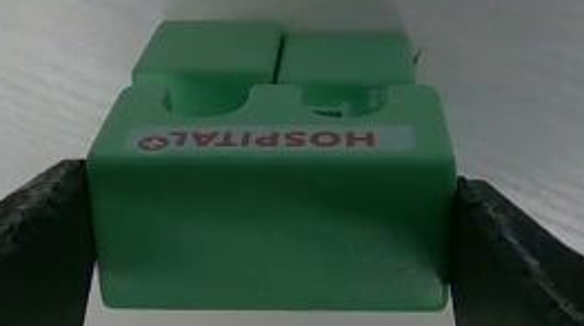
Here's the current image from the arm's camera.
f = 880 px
Ignore everything else; how wide is the green block @ <300, 196> in mm? Just the number. 58
